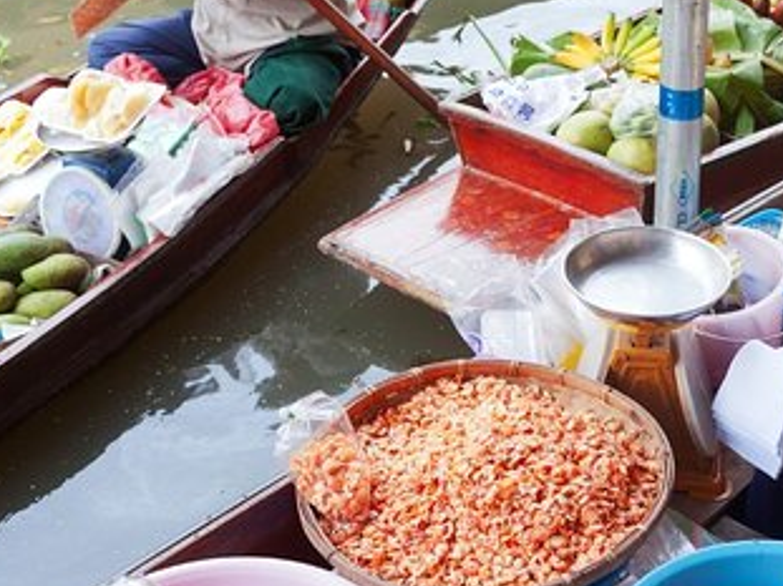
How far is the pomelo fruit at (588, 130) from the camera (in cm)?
411.3
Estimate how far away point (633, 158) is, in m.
3.979
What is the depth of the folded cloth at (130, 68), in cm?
460.5
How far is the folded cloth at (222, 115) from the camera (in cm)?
455.5
